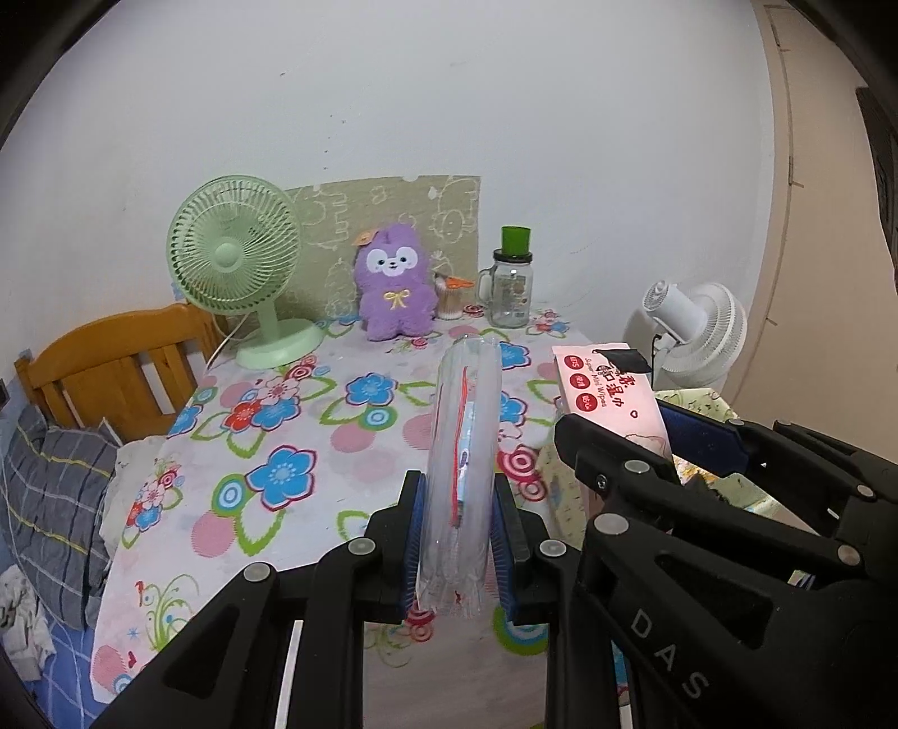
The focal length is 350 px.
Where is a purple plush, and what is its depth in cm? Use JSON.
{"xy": [395, 286], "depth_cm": 57.1}
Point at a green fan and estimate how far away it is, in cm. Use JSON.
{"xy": [242, 263], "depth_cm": 39.0}
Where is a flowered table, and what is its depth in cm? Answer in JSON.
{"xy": [292, 438], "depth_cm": 38.9}
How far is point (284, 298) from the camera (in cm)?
64.8
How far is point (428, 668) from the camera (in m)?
0.188
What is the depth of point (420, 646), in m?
0.203
